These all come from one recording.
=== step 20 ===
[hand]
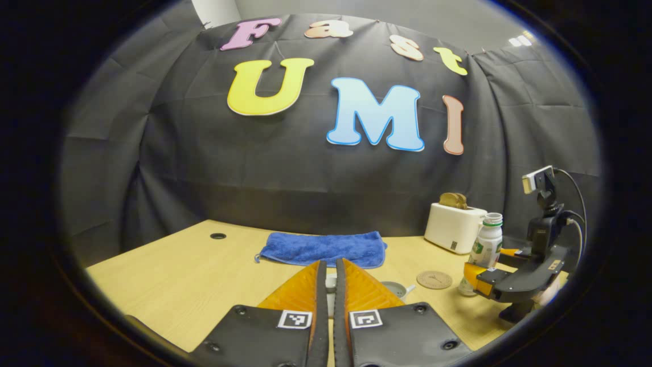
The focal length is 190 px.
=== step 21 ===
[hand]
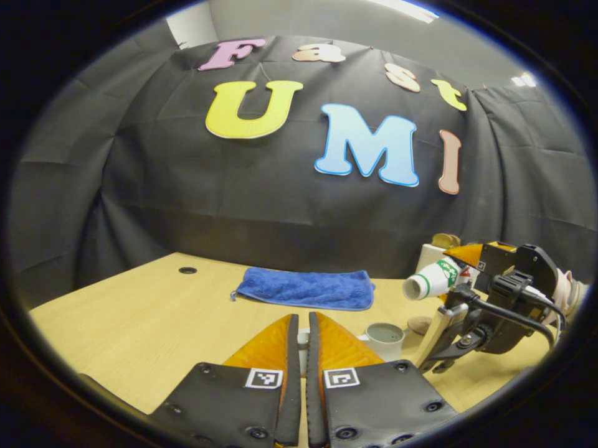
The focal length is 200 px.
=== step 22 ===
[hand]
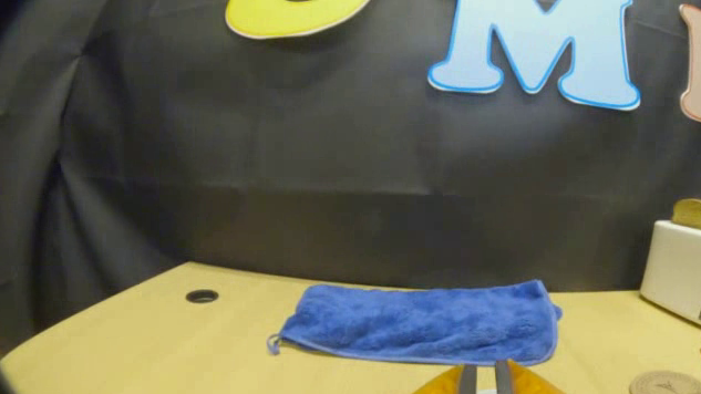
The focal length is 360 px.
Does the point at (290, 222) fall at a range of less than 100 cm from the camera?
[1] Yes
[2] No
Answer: [1] Yes
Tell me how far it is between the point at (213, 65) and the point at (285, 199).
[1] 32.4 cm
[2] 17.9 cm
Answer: [1] 32.4 cm
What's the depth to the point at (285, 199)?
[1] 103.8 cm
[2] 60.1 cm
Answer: [2] 60.1 cm
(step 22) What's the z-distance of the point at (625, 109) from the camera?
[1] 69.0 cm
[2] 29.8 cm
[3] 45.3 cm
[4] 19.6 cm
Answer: [3] 45.3 cm
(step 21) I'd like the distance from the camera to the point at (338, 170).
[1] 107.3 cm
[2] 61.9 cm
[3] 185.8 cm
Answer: [2] 61.9 cm
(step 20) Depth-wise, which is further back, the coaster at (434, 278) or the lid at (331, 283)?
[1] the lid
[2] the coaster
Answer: [2] the coaster
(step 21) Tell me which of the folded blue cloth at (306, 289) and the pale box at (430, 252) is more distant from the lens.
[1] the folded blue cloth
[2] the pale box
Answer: [2] the pale box
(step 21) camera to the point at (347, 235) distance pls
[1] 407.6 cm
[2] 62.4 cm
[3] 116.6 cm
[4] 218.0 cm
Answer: [2] 62.4 cm
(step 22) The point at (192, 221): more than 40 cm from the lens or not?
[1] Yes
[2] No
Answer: [1] Yes
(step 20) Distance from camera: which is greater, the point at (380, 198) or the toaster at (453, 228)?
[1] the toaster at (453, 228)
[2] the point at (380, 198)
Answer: [2] the point at (380, 198)
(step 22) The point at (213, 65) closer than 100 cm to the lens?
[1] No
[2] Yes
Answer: [2] Yes
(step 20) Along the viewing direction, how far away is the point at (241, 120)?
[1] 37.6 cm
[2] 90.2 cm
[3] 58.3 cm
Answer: [3] 58.3 cm
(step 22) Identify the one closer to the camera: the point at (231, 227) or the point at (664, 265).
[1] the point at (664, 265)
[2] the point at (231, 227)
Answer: [1] the point at (664, 265)
